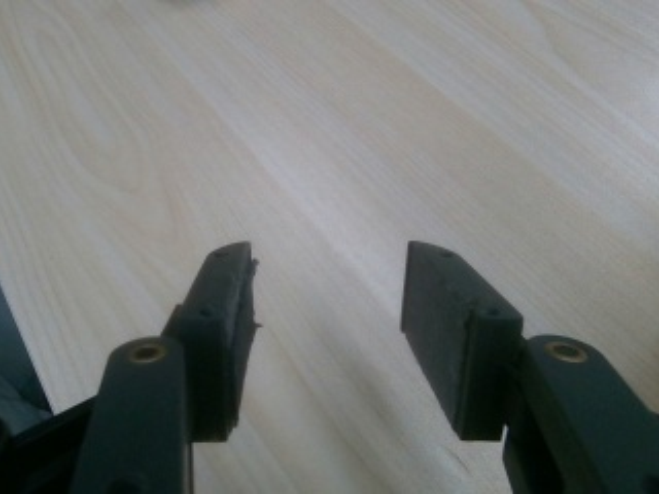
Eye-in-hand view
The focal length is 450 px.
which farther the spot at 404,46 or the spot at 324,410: The spot at 404,46.
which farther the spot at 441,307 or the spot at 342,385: The spot at 342,385.
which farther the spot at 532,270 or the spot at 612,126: The spot at 612,126.
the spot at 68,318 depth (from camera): 6.0 inches.
